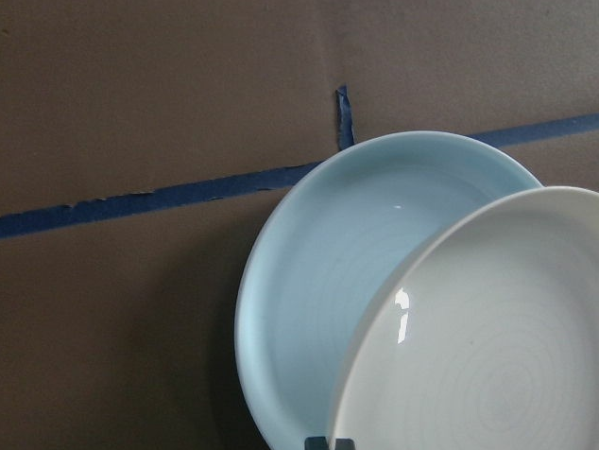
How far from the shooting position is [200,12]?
209mm

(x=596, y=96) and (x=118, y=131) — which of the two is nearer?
(x=118, y=131)

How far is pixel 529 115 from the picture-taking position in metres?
0.255

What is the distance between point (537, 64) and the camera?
0.256 m

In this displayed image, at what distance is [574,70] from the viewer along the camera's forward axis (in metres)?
0.263

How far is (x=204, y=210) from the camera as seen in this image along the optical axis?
0.211 m

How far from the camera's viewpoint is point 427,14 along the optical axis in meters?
0.238

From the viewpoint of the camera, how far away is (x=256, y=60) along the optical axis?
216mm

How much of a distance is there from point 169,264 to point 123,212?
31mm

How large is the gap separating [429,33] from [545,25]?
0.248 ft

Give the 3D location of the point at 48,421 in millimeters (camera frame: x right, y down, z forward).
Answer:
(-112, 87, 195)

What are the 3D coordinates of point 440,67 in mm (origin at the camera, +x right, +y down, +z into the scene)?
(76, -84, 241)

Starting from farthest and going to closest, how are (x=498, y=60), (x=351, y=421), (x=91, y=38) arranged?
(x=498, y=60) > (x=91, y=38) > (x=351, y=421)

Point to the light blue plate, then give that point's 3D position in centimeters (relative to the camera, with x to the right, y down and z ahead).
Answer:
(317, 281), at (0.9, 2.8, 21.8)

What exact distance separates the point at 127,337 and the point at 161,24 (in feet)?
0.475

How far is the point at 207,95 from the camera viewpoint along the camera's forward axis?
211 mm

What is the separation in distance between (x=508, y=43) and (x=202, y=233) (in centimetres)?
19.8

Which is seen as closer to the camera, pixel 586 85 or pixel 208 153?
pixel 208 153
